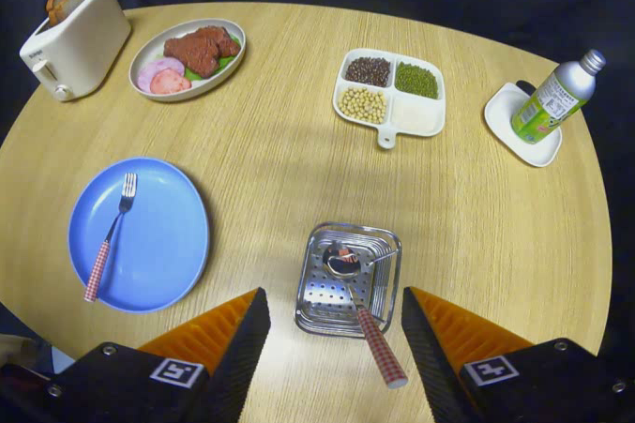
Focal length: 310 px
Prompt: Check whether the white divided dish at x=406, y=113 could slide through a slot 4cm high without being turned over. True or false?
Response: true

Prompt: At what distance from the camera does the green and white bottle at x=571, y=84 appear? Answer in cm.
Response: approx. 25.9cm

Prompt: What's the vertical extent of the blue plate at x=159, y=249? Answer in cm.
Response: approx. 1.8cm

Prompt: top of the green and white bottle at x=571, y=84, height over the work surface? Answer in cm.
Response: approx. 15.9cm

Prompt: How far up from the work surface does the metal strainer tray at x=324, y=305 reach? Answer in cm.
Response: approx. 4.0cm

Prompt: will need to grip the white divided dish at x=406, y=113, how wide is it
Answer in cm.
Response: approx. 15.1cm

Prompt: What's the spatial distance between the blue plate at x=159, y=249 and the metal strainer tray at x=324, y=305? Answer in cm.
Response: approx. 19.0cm

